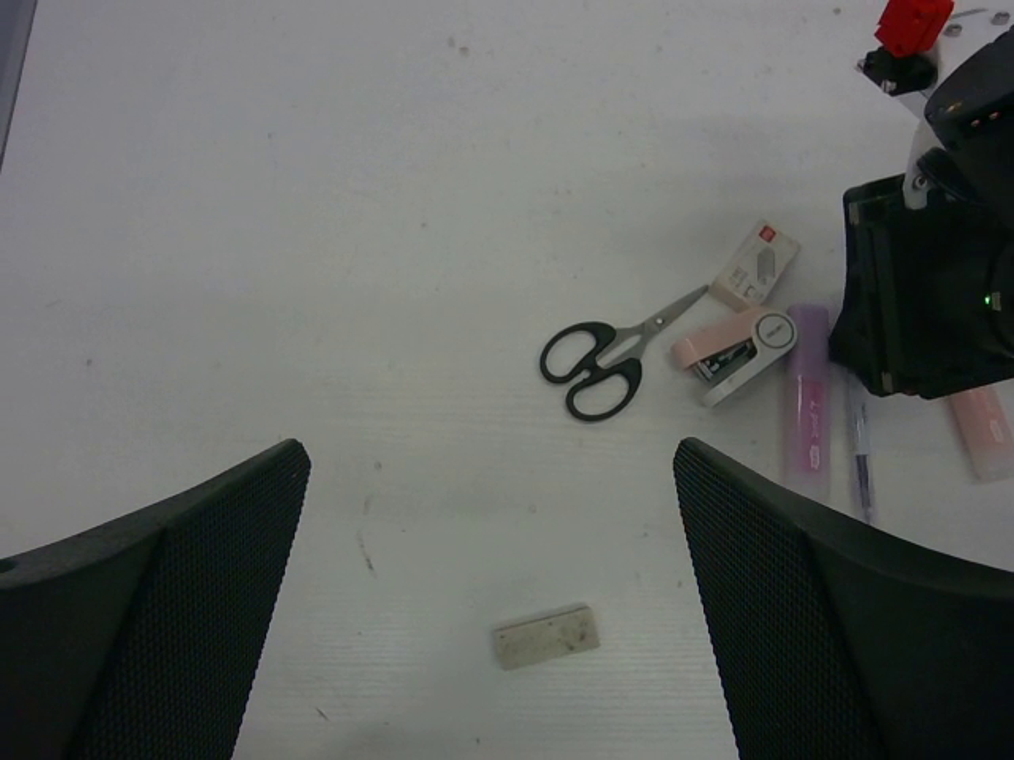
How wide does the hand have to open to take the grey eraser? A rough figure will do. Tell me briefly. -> About 2 cm across.
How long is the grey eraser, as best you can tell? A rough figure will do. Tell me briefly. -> Estimated 6 cm.
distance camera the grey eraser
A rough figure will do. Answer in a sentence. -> That's 33 cm.
